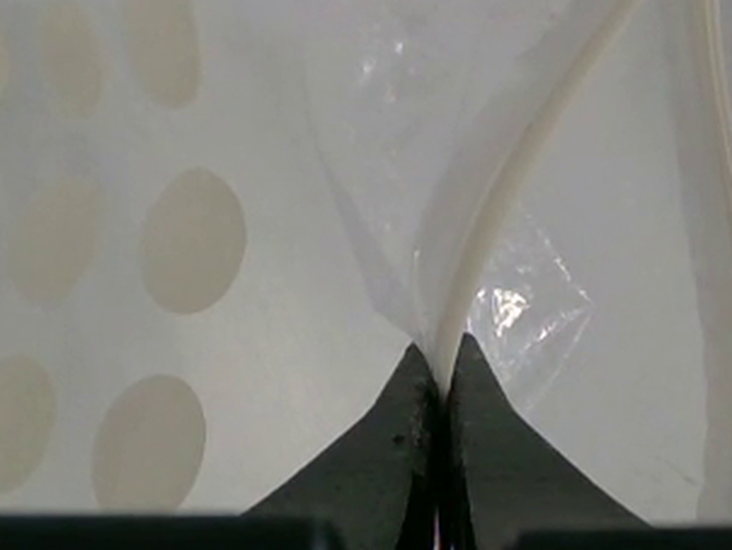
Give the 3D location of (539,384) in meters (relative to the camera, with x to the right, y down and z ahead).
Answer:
(0.070, 0.044, 0.380)

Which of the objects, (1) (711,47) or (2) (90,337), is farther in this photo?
(1) (711,47)

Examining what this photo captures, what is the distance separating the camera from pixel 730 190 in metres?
0.436

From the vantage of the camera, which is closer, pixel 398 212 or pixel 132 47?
pixel 132 47

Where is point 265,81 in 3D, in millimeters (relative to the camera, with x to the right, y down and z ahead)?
(-35, -70, 342)

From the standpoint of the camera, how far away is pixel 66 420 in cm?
30.4

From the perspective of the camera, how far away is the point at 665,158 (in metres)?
0.425

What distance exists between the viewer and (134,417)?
12.36 inches

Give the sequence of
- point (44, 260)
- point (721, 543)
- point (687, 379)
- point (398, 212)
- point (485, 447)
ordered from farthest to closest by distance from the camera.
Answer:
point (687, 379)
point (398, 212)
point (44, 260)
point (485, 447)
point (721, 543)

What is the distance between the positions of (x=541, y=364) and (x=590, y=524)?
0.309 m

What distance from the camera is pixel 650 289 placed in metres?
0.411

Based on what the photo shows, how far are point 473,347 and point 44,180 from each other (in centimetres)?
21.0

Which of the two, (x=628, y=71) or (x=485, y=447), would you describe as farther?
(x=628, y=71)

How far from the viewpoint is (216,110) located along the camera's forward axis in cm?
33.4

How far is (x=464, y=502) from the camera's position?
0.085 metres

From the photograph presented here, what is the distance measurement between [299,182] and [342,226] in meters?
0.023

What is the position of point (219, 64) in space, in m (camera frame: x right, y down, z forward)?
(-0.051, -0.074, 0.335)

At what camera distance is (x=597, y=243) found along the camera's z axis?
40.2 centimetres

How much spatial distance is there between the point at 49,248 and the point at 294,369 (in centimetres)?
9.1

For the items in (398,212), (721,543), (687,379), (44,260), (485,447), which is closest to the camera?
(721,543)

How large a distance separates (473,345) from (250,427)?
20.1 cm

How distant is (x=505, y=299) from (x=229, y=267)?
113mm

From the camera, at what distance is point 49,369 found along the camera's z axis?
0.303m
